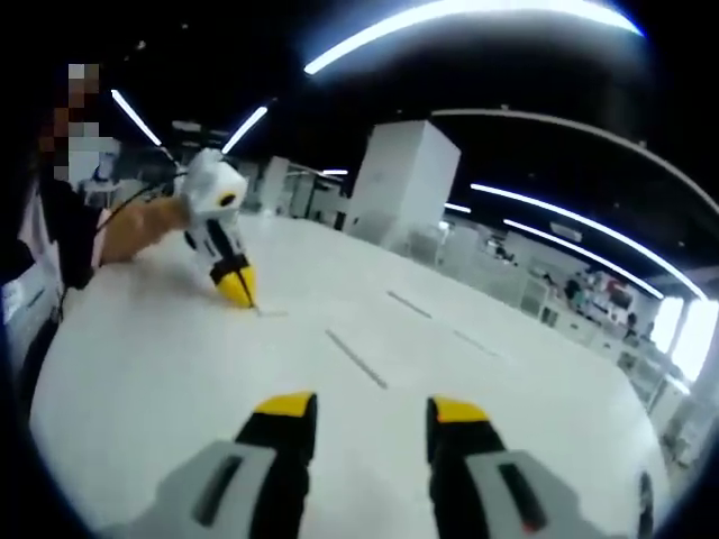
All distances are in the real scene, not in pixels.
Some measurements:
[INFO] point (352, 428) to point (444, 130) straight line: 3.9m
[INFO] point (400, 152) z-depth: 2.9m
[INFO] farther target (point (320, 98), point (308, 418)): Point (320, 98)
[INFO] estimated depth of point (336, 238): 1.0m
